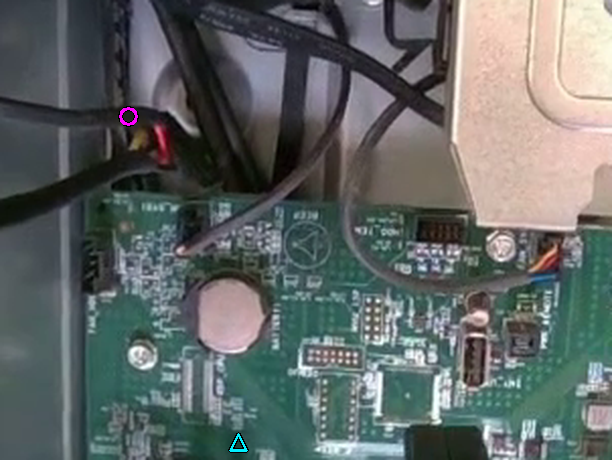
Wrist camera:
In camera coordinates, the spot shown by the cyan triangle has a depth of 221 mm.
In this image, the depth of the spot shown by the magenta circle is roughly 188 mm.
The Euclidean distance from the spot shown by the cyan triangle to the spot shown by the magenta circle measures 93 mm.
